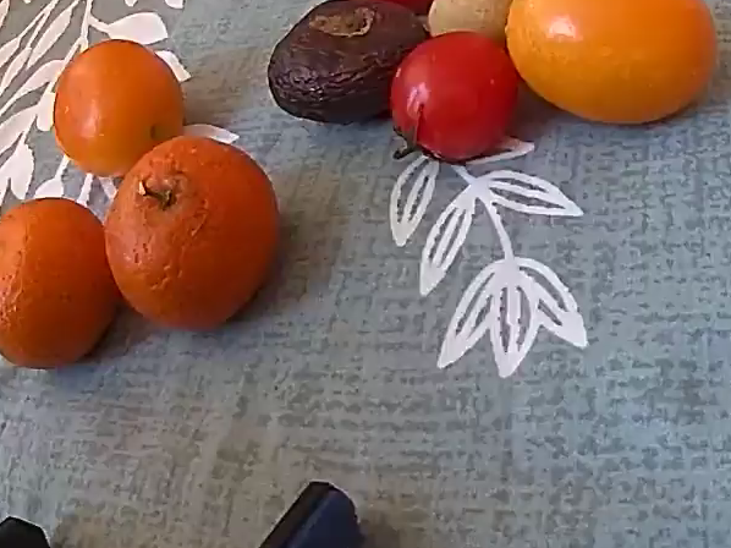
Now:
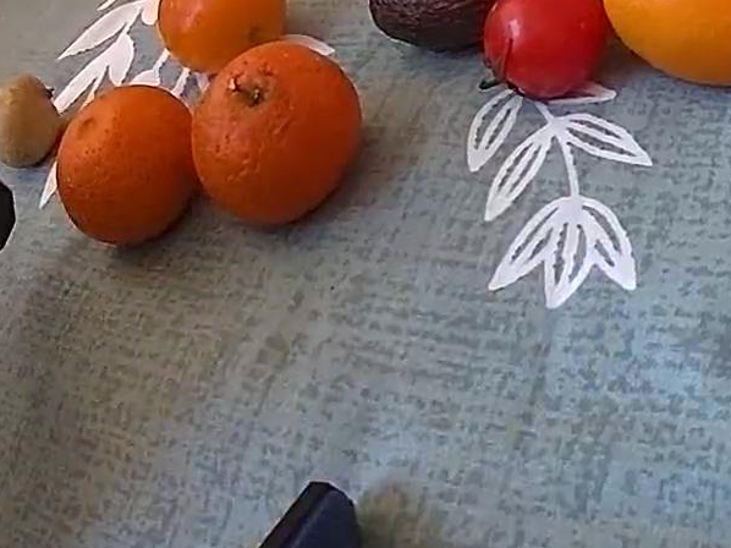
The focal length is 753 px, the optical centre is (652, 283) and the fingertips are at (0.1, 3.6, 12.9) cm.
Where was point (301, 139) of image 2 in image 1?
[220, 237]
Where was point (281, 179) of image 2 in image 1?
[206, 281]
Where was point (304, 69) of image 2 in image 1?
[214, 162]
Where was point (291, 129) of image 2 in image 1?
[209, 227]
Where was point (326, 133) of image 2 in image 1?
[245, 227]
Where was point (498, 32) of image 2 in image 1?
[405, 98]
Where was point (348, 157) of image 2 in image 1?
[271, 248]
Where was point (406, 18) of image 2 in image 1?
[310, 96]
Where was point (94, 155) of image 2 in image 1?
[10, 279]
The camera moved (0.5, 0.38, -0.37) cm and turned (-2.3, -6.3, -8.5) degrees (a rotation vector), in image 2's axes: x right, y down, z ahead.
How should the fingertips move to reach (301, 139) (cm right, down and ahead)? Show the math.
Match in image 1: (220, 237)
Lens distortion: too large to triangulate
Estimated depth ≈ 13.5 cm
Right of the camera ≈ -6.9 cm
Down from the camera ≈ -2.8 cm
Offset = (right, down, depth) - fingertips = (-6.9, -2.8, 13.5) - (0.1, 3.6, 12.9) = (-7.0, -6.4, 0.6) cm
If I closed now, would that point be between the fingertips? no
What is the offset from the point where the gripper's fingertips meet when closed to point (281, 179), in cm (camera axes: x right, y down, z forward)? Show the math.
Match in image 1: (206, 281)
Lens distortion: too large to triangulate
Estimated depth ≈ 13.5 cm
Right of the camera ≈ -7.3 cm
Down from the camera ≈ -2.1 cm
Offset = (right, down, depth) - fingertips = (-7.3, -2.1, 13.5) - (0.1, 3.6, 12.9) = (-7.4, -5.7, 0.6) cm
If I closed now, would that point be between the fingertips? no
